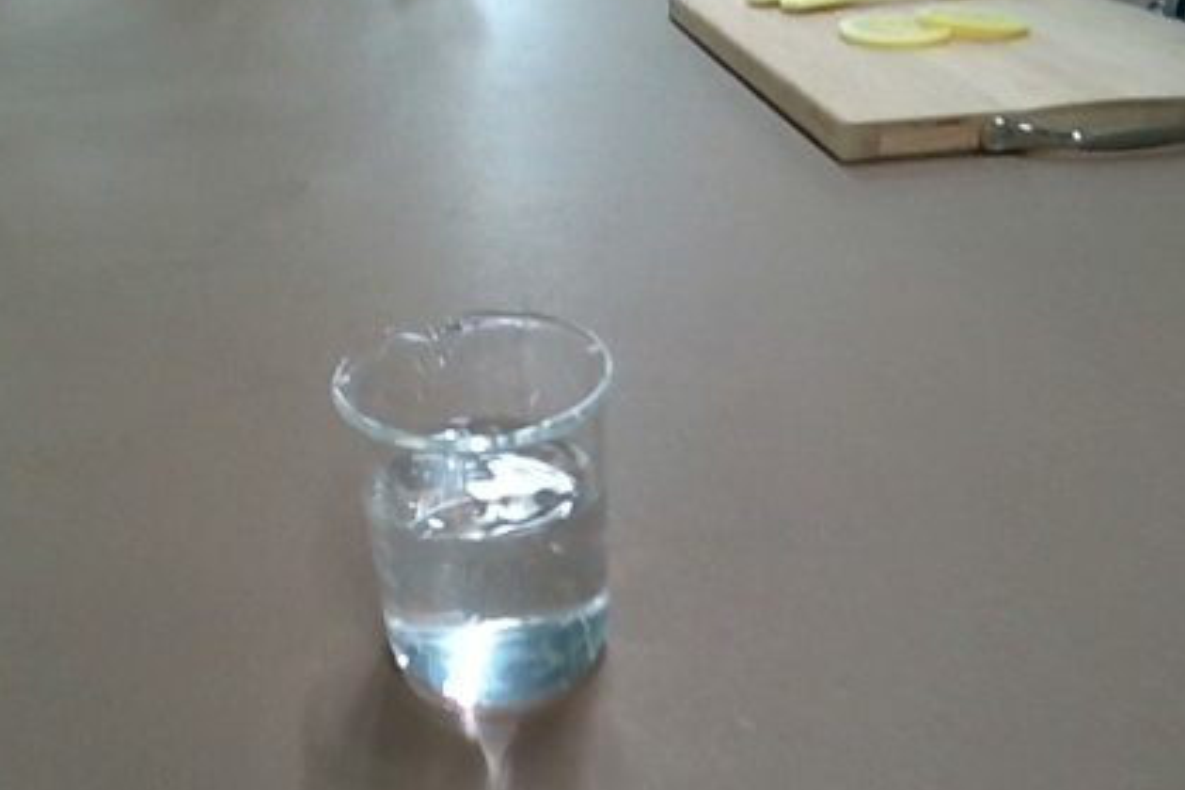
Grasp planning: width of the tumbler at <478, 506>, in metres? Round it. 0.04m
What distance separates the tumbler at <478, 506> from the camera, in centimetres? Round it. 18cm
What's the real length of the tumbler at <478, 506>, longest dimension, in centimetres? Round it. 8cm
